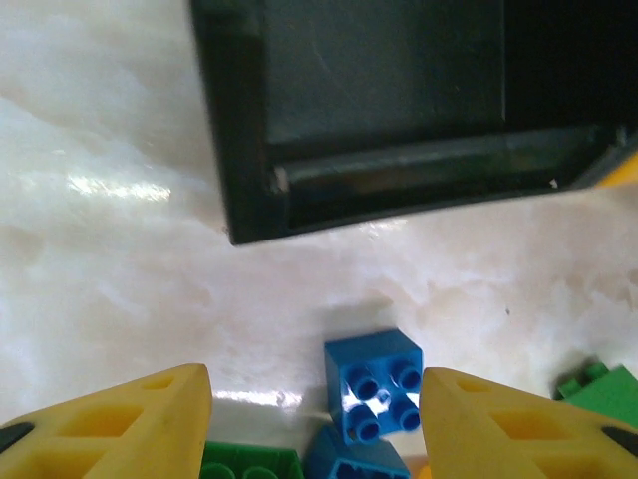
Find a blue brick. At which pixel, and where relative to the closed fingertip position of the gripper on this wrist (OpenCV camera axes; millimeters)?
(374, 384), offset (20, 14, 40)

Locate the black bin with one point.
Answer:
(230, 150)

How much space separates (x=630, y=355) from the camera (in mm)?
194

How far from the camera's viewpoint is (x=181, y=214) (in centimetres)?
12.9

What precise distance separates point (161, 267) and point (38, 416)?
0.068 m

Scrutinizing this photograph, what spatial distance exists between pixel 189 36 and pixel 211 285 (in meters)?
0.080

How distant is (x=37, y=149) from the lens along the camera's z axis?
4.56 inches

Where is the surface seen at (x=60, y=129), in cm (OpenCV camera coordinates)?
(-7.6, -3.4, 11.6)

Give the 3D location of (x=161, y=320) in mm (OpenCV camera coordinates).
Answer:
(-52, 27, 134)

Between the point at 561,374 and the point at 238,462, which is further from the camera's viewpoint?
the point at 561,374

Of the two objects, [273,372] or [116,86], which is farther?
[273,372]

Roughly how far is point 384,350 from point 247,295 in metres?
0.053

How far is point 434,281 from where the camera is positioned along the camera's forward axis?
0.518 ft

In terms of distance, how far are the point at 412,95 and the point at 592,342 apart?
0.148m

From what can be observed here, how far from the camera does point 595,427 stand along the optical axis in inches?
2.52

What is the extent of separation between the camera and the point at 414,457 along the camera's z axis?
171 mm

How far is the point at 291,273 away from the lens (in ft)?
0.467

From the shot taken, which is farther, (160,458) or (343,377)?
(343,377)

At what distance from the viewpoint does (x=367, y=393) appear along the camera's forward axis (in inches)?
5.29
